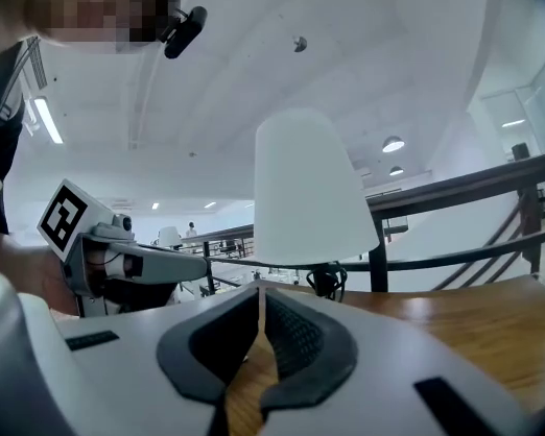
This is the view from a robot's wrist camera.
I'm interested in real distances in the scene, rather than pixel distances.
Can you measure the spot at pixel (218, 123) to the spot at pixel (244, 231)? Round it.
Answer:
The distance from the spot at pixel (218, 123) to the spot at pixel (244, 231) is 3.6 m.
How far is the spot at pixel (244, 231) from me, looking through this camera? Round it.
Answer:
The image puts the spot at pixel (244, 231) at a depth of 1.0 m.
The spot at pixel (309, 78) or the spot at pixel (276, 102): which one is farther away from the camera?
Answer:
Checking the spot at pixel (309, 78) against the spot at pixel (276, 102), the farther from the camera turns out to be the spot at pixel (276, 102).
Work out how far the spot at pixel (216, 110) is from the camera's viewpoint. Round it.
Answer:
Relative to the camera, the spot at pixel (216, 110) sits at a depth of 3.0 m.
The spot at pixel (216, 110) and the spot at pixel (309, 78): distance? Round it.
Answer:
The spot at pixel (216, 110) and the spot at pixel (309, 78) sit about 2.1 m from each other.
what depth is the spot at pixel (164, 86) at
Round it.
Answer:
The distance between the lens and the spot at pixel (164, 86) is 2.0 m.
